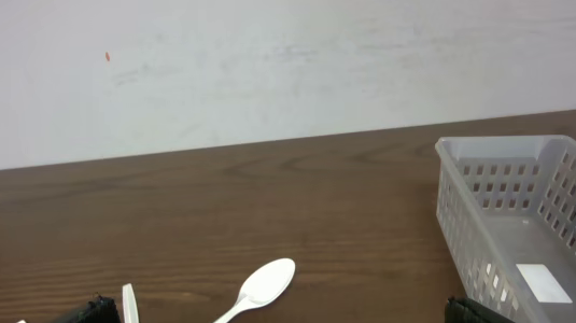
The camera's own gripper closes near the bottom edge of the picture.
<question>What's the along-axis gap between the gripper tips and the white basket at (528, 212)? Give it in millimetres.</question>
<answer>Looks like 259 mm.</answer>
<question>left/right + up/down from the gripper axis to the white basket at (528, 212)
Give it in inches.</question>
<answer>It's 10.7 in right and 4.4 in down.</answer>
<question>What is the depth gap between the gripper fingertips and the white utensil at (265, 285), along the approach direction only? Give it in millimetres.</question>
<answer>It's 176 mm.</answer>
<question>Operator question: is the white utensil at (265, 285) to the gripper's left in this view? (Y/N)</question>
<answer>Y</answer>
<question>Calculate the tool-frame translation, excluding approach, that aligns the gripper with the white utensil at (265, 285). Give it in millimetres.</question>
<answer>Shift 12 mm left and 142 mm down.</answer>
